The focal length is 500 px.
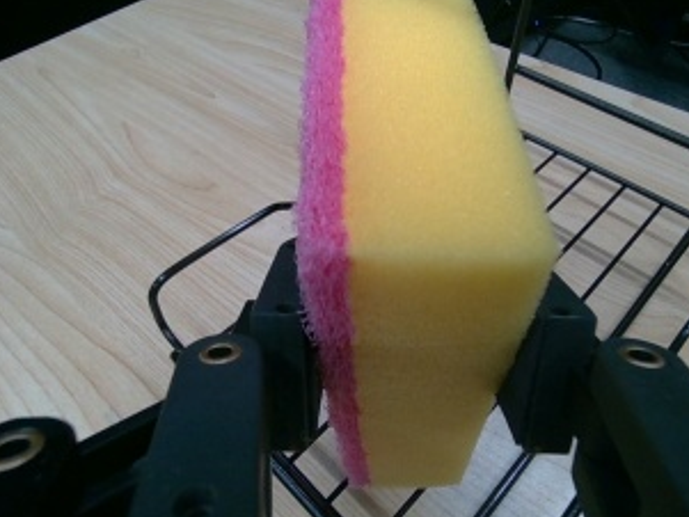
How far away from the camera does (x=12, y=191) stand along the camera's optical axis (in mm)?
300

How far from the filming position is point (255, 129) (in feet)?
1.07

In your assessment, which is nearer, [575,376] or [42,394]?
[575,376]

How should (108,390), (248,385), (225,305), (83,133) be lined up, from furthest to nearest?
(83,133) → (225,305) → (108,390) → (248,385)

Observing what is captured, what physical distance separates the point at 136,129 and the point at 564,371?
1.071 ft

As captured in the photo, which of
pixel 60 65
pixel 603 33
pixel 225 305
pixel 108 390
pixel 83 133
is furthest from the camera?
pixel 603 33

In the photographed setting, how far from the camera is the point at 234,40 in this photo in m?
0.40

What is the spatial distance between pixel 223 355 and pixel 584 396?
0.05 meters

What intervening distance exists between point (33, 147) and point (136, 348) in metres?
0.19

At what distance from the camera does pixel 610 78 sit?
1464 mm

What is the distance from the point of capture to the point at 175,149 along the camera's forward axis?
0.32 metres

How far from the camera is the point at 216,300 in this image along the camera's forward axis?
241 mm

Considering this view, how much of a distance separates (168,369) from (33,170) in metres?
0.18

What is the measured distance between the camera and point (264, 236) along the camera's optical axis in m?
0.27

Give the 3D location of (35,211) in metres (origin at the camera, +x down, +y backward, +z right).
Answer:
(-0.027, -0.288, -0.176)

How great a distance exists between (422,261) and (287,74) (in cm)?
34.8

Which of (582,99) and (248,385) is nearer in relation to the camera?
(248,385)

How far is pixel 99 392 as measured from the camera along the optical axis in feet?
0.70

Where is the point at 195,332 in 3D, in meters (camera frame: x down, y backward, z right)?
(0.034, -0.230, -0.068)

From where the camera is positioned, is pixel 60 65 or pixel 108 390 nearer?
pixel 108 390

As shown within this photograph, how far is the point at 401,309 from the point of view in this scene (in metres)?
0.05

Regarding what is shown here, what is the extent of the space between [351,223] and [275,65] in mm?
361

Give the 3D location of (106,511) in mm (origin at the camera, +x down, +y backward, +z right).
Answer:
(31, -62, -29)
